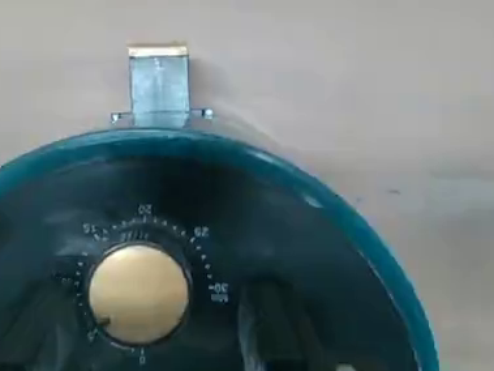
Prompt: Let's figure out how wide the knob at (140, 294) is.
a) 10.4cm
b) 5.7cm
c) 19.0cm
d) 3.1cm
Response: d

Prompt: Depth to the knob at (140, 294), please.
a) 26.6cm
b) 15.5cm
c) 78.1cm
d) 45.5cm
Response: b

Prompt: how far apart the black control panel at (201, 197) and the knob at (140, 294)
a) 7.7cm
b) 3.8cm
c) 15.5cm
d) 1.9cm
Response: b

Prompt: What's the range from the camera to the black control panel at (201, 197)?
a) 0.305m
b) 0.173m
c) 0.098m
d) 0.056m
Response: b

